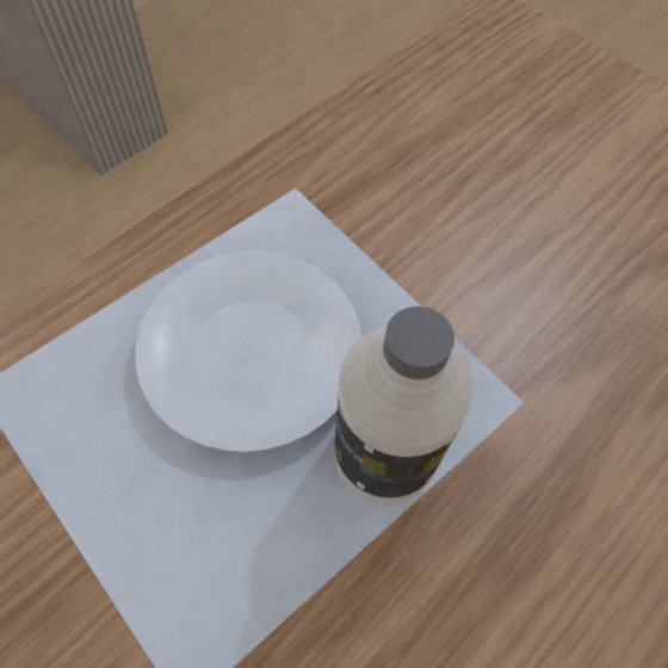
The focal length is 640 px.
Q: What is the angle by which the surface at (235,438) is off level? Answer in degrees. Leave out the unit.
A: 27
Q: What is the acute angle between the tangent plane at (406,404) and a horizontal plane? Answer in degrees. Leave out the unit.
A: 57
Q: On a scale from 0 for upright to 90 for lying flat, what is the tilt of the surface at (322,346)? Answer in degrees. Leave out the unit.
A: 62
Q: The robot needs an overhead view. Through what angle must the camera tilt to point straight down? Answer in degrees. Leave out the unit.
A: 29
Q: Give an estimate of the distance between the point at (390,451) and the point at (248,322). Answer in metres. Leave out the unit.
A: 0.18
